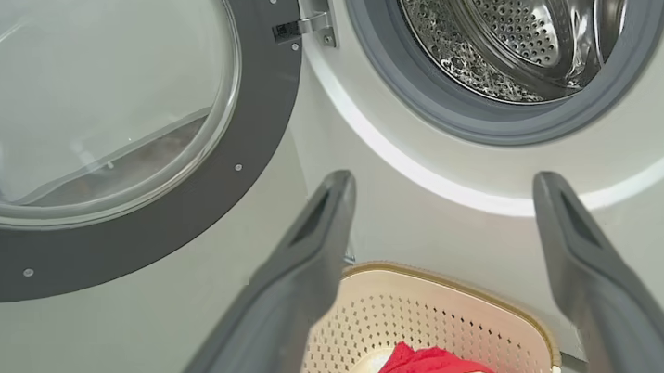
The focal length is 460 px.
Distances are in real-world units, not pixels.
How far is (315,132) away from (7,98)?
319 mm

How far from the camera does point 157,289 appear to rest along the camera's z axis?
823mm

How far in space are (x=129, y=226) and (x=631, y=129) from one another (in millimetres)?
458

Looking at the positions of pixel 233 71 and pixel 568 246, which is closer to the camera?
pixel 568 246

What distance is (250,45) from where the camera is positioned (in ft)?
1.52

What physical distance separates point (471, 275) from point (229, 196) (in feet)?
0.97

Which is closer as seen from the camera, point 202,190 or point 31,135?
point 31,135

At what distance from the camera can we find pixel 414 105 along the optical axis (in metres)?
0.49

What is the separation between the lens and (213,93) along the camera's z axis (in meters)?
0.46

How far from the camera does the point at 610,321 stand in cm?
6.3

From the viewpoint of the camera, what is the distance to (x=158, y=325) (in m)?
0.76

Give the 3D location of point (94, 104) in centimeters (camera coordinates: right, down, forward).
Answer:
(-18.6, -6.7, 39.8)

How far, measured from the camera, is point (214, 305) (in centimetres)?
76.0

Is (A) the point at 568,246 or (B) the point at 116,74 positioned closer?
(A) the point at 568,246

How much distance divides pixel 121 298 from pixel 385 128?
1.727 feet

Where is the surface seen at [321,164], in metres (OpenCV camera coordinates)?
(-0.013, -0.030, 0.636)

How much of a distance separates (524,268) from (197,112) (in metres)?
0.38

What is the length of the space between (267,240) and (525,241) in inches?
20.47

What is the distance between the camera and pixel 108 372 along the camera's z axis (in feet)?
2.31

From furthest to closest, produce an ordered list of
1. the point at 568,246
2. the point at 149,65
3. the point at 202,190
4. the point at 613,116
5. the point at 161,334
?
the point at 161,334 > the point at 202,190 > the point at 149,65 > the point at 613,116 > the point at 568,246

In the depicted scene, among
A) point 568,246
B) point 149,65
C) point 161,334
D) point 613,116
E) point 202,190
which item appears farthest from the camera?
point 161,334

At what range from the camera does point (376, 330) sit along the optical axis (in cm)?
60.1

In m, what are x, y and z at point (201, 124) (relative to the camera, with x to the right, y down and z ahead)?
(-0.122, -0.060, 0.464)
